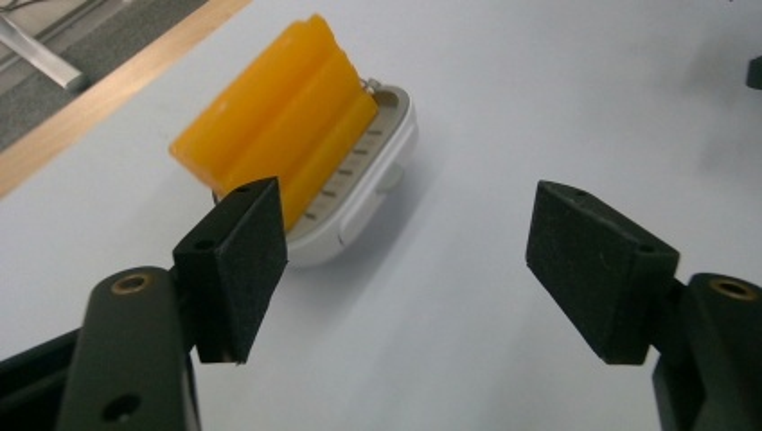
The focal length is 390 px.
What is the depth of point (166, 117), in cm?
30.1
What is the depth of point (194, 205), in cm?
26.7
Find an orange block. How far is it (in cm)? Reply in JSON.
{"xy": [279, 126], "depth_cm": 19.3}
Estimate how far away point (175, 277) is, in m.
0.075
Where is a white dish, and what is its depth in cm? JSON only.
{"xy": [381, 169], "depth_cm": 22.1}
